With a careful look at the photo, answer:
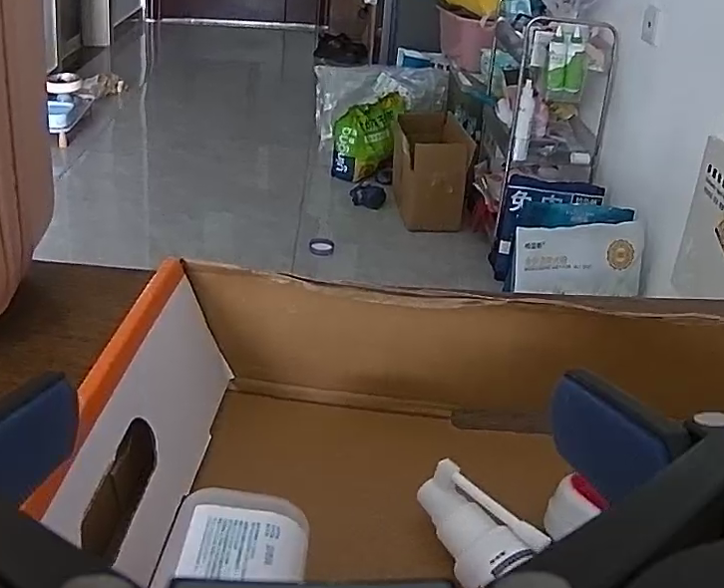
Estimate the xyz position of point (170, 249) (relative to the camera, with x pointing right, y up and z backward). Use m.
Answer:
(-0.528, 0.117, -2.011)

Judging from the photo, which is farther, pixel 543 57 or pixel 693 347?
pixel 543 57

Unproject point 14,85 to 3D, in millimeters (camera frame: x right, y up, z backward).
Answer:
(-169, 98, -324)

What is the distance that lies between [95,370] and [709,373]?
10.69 inches

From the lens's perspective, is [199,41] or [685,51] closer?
[685,51]

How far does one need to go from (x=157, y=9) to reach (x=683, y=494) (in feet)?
15.560

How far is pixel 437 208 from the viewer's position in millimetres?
2145

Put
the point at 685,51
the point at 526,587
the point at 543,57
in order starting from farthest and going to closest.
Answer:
the point at 543,57
the point at 685,51
the point at 526,587

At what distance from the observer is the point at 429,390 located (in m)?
0.346

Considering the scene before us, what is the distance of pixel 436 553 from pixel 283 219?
195.9 cm

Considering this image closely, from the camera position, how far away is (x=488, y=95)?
2.122 m

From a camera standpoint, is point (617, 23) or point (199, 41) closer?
point (617, 23)

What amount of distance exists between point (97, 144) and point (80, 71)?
2.983 feet

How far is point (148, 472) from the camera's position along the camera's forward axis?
26.4 cm

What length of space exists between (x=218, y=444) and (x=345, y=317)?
0.080 metres

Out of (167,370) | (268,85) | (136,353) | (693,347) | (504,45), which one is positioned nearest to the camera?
(136,353)

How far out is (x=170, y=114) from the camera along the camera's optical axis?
2.904m

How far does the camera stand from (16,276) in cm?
35.3

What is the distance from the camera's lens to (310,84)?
3346 millimetres

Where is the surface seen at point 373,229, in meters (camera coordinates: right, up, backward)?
(0.033, 0.187, -2.170)

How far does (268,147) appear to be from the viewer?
8.778 ft

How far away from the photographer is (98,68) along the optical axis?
3361mm

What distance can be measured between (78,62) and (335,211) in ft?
6.255
